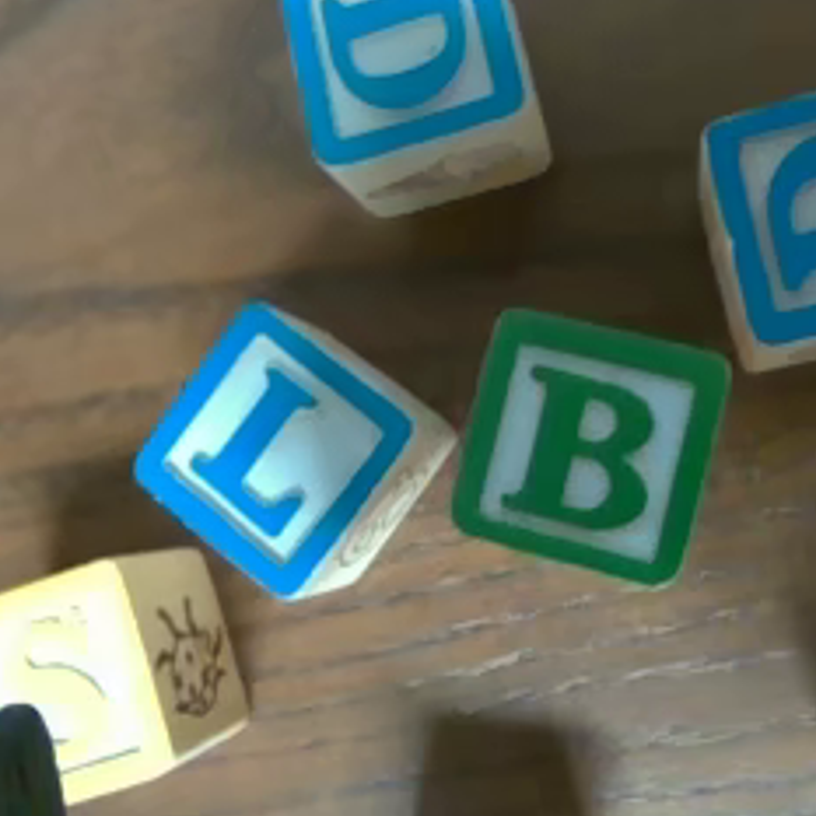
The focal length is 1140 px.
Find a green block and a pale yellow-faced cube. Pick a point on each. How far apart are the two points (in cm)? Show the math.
Green block: pixel (600, 404), depth ≈ 14.3 cm
Pale yellow-faced cube: pixel (92, 646), depth ≈ 15.6 cm
Difference across the image ≈ 7.5 cm
Depth difference = 15.6 - 14.3 = 1.3 cm
Straight-line distance = sqrt(difference across the image^2 + depth difference^2) = sqrt(7.5^2 + 1.3^2) = 7.6 cm
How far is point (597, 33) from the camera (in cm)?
17.9
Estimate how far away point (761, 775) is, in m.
0.162
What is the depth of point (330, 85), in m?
0.157
